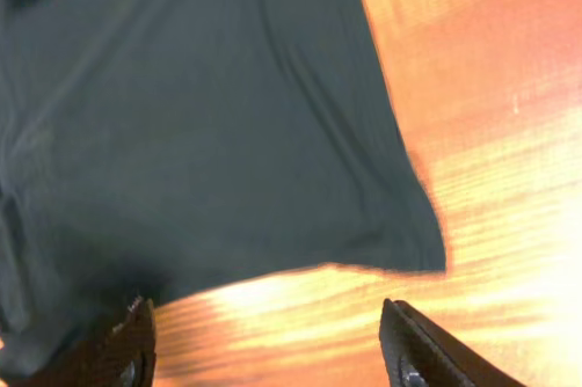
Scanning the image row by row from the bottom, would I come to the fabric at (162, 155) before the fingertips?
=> No.
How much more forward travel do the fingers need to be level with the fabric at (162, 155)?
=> Roughly 30.1 cm.
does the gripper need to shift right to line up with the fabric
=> No
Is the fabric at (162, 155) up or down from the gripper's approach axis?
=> Down.
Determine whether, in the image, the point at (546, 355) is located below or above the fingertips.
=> Below.
